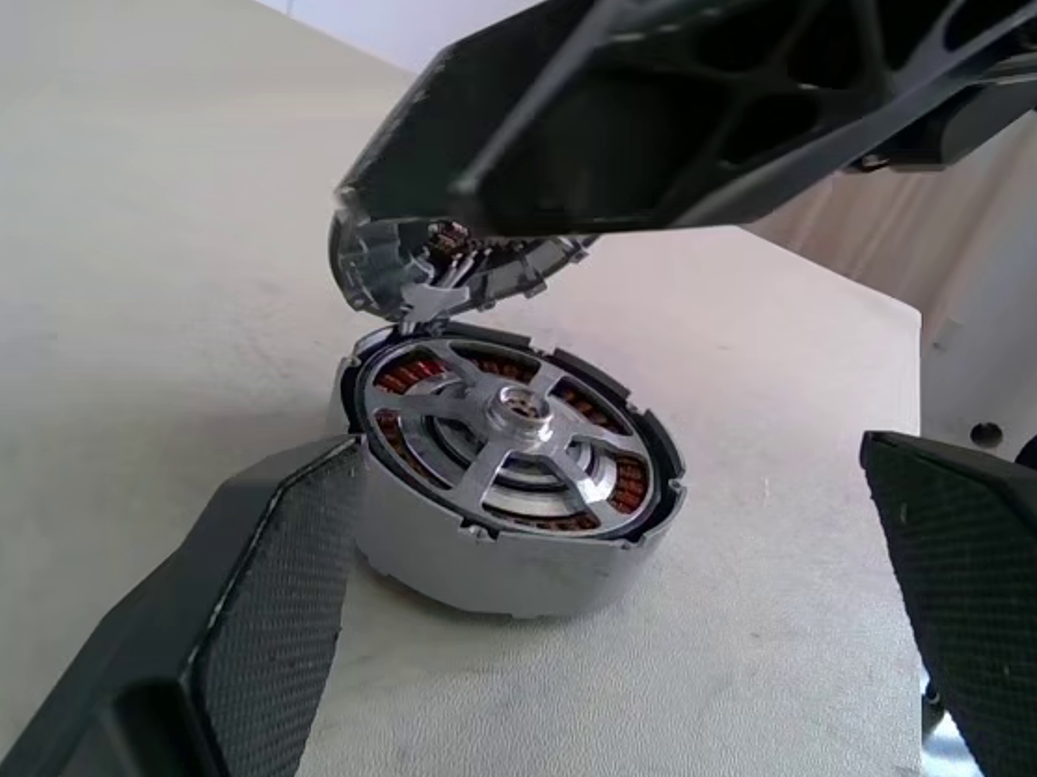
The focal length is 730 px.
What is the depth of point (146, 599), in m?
0.062
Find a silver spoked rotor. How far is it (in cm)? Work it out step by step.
Pixel: (507, 435)
Edge pixels: (361, 409), (656, 470)
Apparent size = sqrt((656 - 361)^2 + (470 - 409)^2) = 301 px
Real size ≈ 8.1 cm
Depth = focal length * real size / apparent size = 730 * 8.1 / 301 = 19.6 cm
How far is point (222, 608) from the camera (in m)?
0.060
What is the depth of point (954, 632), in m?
0.081
